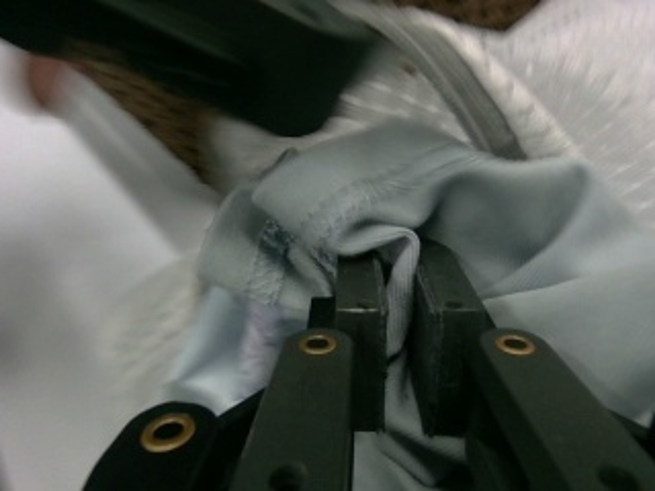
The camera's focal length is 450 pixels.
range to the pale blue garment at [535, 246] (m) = 0.095
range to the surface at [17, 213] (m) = 0.224
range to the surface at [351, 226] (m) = 0.094
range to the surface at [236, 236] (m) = 0.120
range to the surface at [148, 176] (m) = 0.228
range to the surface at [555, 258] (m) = 0.092
